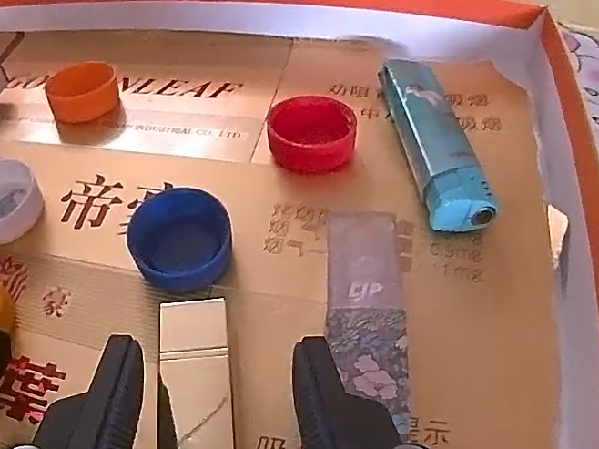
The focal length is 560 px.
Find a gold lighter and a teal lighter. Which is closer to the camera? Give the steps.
Gold lighter: pixel (197, 413), depth ≈ 12.8 cm
Teal lighter: pixel (435, 148), depth ≈ 16.9 cm
Comparison: 12.8 < 16.9
Closer: gold lighter
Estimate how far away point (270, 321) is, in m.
0.15
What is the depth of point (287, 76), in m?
0.23
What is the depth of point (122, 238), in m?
0.18
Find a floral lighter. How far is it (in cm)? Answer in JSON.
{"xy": [365, 312], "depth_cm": 13.1}
